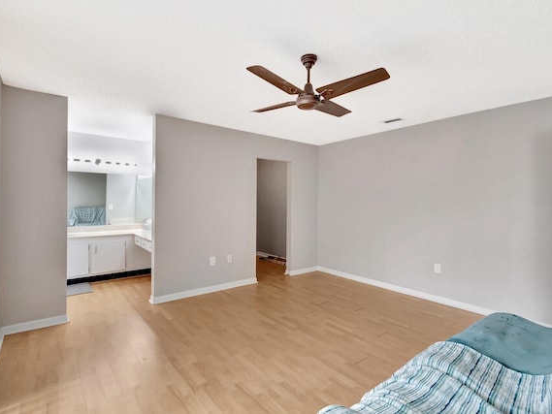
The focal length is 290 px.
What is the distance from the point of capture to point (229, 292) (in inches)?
164

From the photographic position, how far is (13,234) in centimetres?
282

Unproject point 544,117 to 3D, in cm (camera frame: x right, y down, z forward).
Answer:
(276, -92, 303)

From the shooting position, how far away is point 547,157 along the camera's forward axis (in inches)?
119

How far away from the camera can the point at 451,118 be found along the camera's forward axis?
371cm

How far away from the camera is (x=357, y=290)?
4299 mm

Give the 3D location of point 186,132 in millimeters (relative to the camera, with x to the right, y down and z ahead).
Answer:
(-1198, -1001, 3933)

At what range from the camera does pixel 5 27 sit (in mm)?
1877

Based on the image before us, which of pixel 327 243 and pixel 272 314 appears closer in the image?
pixel 272 314

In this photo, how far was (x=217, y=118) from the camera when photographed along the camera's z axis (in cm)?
385

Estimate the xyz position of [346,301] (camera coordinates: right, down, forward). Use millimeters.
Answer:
(921, 1227, 3833)

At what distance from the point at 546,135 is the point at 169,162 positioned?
4224 mm

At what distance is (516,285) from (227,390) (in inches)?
126

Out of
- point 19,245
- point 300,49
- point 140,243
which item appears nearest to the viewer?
point 300,49

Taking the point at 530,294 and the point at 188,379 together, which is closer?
the point at 188,379

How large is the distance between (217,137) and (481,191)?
3.44 m

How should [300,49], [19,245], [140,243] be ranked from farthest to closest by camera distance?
[140,243] → [19,245] → [300,49]

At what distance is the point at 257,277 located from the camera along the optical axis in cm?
493

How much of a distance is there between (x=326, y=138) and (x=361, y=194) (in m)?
1.09

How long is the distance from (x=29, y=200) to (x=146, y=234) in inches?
73.7

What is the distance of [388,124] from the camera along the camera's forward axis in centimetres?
405

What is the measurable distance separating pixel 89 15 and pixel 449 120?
385cm

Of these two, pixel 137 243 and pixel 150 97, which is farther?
pixel 137 243
